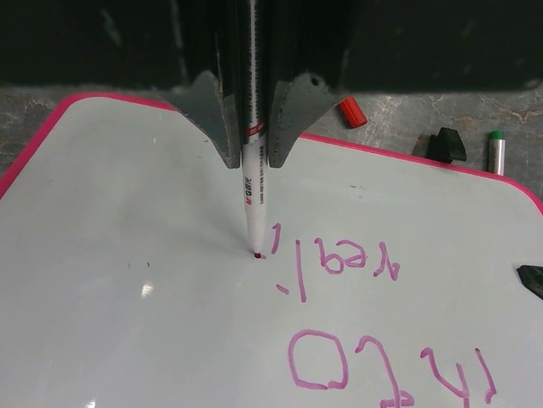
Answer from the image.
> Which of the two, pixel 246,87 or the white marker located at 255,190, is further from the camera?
The white marker located at 255,190
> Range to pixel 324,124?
Roughly 297 mm
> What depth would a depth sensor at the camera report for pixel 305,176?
Roughly 240 mm
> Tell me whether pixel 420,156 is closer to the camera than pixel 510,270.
No
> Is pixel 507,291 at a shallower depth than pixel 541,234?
Yes
